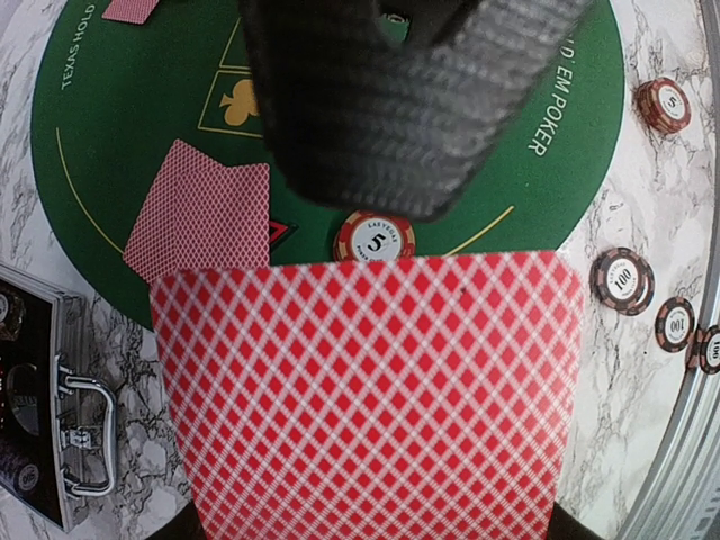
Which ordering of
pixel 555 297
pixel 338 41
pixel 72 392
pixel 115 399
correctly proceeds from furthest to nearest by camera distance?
pixel 115 399 > pixel 72 392 > pixel 555 297 > pixel 338 41

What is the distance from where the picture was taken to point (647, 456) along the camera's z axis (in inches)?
8.23

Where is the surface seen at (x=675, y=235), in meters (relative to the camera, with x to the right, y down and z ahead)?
(0.216, -0.029, 0.205)

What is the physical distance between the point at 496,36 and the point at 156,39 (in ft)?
0.963

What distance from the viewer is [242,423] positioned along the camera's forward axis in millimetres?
53

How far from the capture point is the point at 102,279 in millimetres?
219

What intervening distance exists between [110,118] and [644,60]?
0.399m

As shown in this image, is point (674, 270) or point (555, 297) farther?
point (674, 270)

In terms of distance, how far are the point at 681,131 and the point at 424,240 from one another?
22.2cm

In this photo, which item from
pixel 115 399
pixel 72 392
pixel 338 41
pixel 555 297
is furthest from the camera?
pixel 115 399

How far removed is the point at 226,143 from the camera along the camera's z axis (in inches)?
8.37

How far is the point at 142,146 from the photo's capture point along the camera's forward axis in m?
0.215

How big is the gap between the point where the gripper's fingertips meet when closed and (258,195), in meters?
0.154

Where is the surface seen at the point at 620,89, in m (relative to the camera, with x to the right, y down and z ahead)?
(0.176, -0.131, 0.201)

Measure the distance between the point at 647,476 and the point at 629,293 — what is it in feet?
0.498

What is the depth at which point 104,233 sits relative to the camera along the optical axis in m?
0.218

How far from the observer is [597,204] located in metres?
0.207

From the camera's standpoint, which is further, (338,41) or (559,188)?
(559,188)

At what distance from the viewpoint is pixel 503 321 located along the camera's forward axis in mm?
49

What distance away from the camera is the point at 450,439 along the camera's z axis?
0.167ft

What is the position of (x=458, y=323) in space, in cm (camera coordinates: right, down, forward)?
(1.2, 0.6, 4.9)

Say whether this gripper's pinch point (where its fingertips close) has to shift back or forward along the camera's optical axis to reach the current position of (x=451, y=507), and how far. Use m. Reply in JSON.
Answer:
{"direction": "back", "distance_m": 0.041}

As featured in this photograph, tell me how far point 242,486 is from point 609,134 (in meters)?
0.267

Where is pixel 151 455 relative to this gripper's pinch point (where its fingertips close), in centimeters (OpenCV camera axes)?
(-15.6, 7.4, 13.0)

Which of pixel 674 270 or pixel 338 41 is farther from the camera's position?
pixel 674 270

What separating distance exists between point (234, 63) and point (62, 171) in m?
0.158

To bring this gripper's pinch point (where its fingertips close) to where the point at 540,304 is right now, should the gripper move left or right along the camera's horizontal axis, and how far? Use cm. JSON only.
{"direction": "right", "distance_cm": 2.3}
